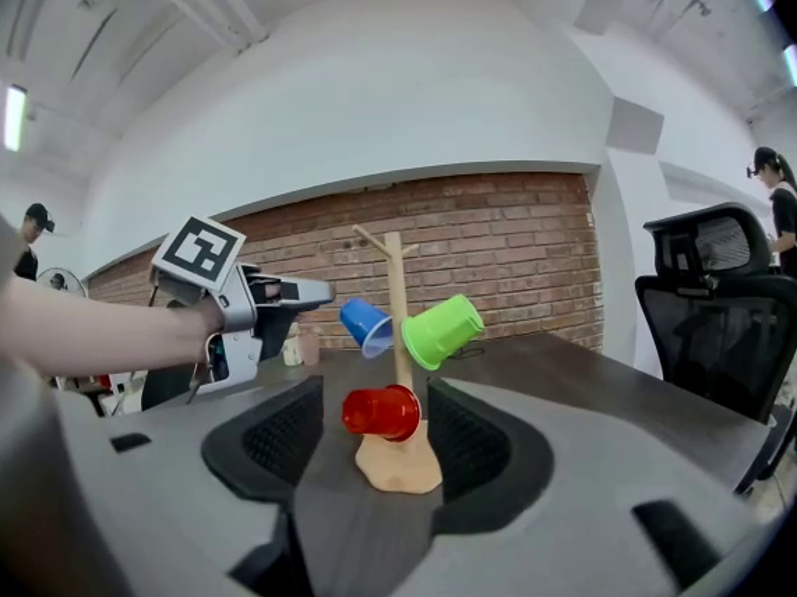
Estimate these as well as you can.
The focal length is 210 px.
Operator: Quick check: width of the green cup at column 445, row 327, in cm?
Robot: 6 centimetres
